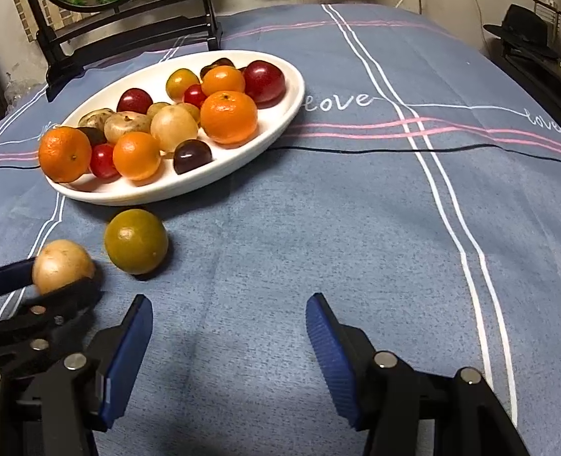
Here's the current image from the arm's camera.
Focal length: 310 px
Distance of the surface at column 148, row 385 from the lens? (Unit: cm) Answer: Maybe 12.9 centimeters.
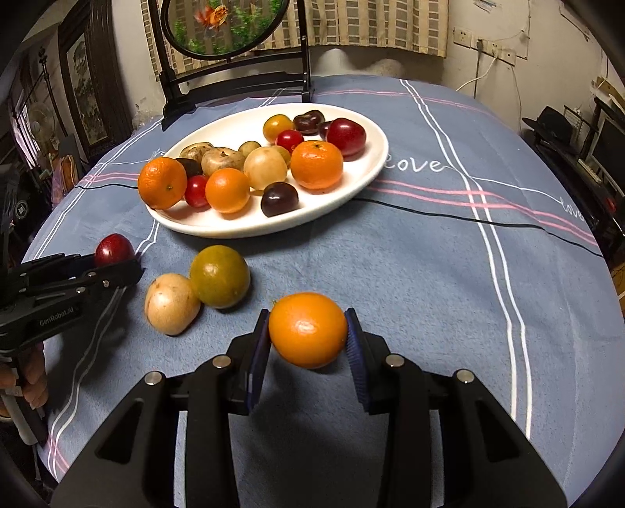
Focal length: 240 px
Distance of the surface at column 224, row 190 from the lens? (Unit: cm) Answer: Maybe 17.4 centimeters.
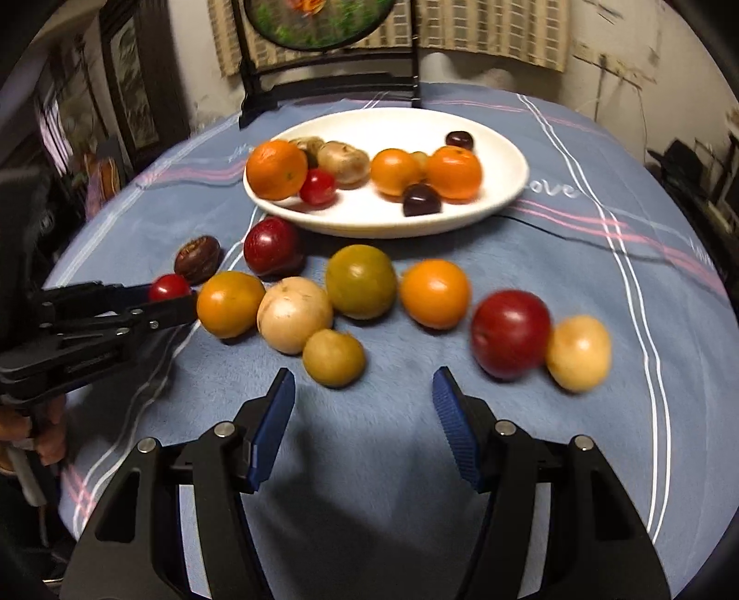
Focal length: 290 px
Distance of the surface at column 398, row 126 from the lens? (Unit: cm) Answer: Maybe 29.8 centimeters.
